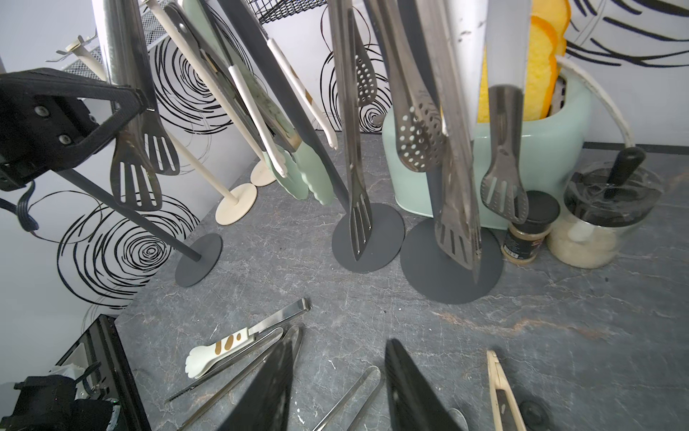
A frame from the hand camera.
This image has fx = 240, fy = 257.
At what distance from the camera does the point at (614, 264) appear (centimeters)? Approx. 28.7 centimeters
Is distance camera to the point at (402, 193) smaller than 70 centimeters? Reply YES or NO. YES
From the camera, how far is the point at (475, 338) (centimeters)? Approx. 29.9 centimeters
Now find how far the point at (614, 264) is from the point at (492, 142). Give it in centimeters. Approx. 26.1 centimeters
